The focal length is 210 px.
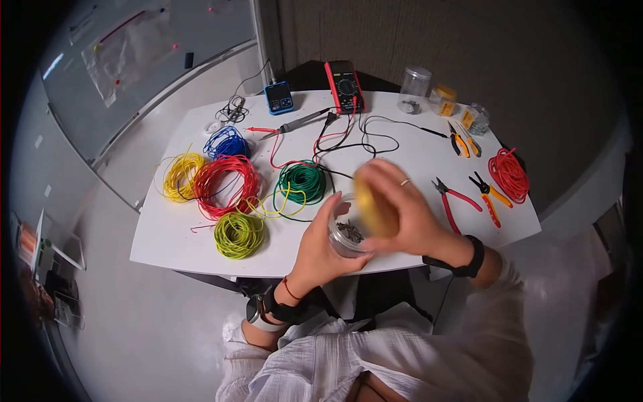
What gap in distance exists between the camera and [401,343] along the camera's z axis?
0.690ft

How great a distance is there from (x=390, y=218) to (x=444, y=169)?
1.177ft

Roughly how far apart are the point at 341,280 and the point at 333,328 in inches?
26.76

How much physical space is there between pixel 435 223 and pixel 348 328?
0.295 metres

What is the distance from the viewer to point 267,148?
48.9cm

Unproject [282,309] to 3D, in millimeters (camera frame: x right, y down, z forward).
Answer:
(-64, 168, 275)

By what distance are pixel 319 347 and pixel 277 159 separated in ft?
1.308

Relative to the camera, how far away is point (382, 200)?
0.206 metres

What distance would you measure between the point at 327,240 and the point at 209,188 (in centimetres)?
32.0

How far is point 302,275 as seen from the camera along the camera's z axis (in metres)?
0.269

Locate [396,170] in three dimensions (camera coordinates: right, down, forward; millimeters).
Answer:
(84, -34, 229)

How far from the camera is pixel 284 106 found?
1.792ft

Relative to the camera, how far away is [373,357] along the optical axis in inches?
7.75

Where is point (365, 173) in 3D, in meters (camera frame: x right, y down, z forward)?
(0.039, -0.024, 0.194)

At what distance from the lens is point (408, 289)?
0.583 m

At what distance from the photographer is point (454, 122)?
1.865 feet

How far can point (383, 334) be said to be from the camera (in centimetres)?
23.6
